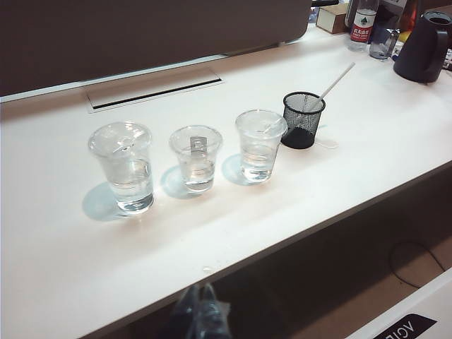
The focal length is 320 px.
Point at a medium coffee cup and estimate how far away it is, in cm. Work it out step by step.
Pixel: (259, 145)
Opposite edges: (259, 108), (268, 178)
Span in the image = sqrt((268 - 259)**2 + (178 - 108)**2) = 71 px
Physical span ~ 14.2 cm
Depth = focal length * physical span / span in the image = 320 * 14.2 / 71 = 64.0 cm
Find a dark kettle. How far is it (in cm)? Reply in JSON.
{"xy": [421, 46], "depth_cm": 94.6}
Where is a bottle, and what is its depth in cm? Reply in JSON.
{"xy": [361, 22], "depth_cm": 109.8}
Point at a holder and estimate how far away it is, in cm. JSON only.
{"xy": [303, 121], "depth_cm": 68.8}
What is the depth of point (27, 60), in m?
0.812
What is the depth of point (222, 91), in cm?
92.7
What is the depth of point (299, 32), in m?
1.180
